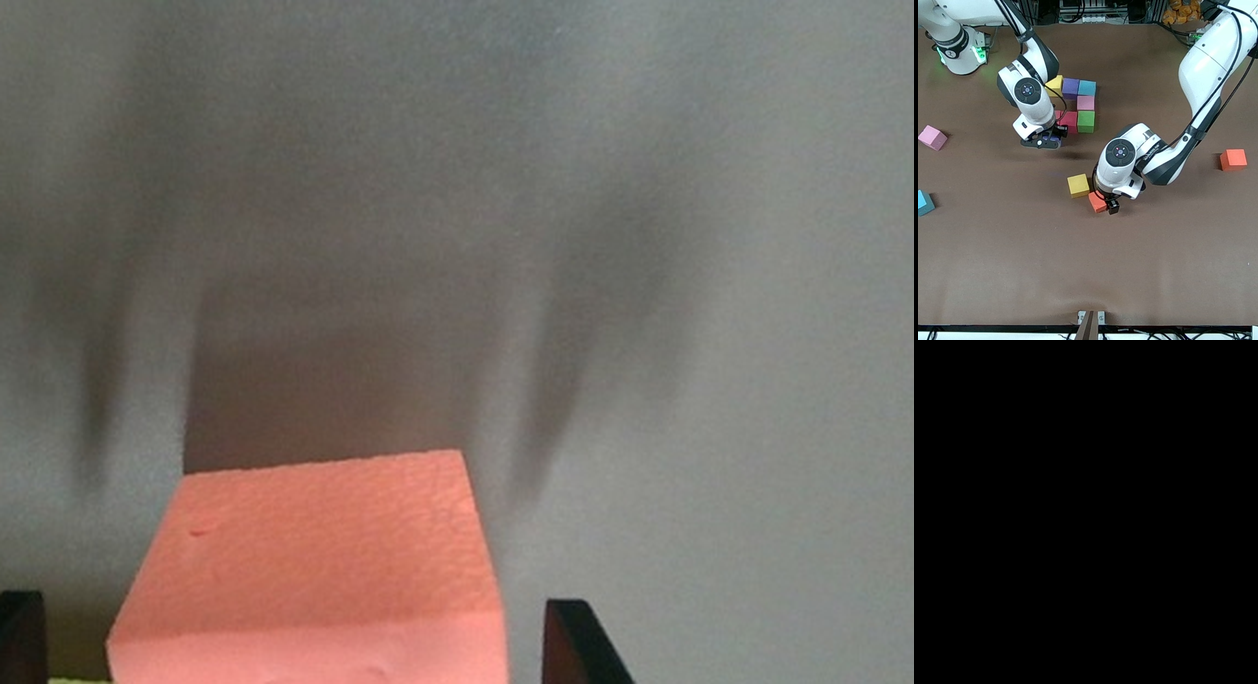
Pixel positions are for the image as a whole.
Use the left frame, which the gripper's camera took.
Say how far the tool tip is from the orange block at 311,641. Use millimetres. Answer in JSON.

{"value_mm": 48}

